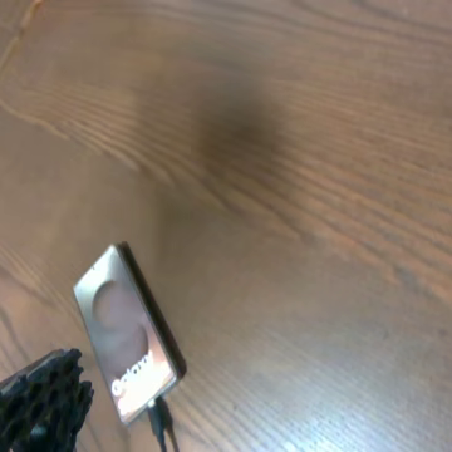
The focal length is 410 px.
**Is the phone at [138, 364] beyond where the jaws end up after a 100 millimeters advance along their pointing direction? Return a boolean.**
True

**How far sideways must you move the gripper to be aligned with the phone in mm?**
Just about 119 millimeters left.

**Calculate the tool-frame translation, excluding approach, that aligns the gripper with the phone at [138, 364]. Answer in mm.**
Go 119 millimeters left and 199 millimeters down.

